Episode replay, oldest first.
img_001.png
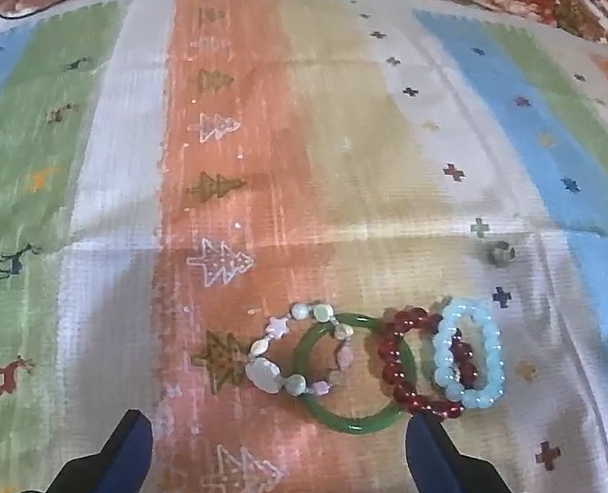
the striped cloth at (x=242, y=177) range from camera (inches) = 12.9
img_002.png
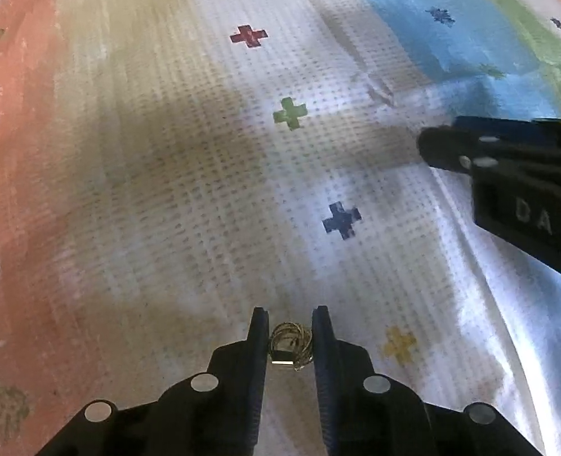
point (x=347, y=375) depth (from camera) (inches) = 3.2
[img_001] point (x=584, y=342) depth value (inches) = 11.0
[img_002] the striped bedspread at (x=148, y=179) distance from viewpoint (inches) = 5.7
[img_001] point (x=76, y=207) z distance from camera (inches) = 11.6
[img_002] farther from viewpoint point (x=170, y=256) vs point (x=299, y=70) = point (x=299, y=70)
